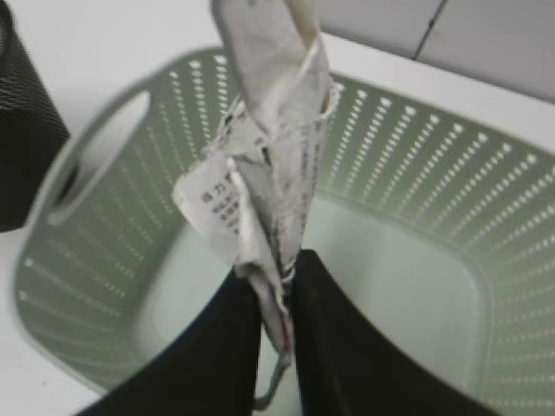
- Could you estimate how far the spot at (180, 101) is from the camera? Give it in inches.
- Roughly 8.3 in from the viewpoint.
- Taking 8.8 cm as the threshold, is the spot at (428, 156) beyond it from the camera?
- yes
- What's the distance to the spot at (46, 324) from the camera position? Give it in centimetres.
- 15.4 cm from the camera.
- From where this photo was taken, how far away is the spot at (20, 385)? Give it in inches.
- Looks like 8.4 in.
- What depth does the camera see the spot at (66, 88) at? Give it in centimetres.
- About 29.1 cm.
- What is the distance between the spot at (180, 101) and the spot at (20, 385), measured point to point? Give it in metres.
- I get 0.149 m.
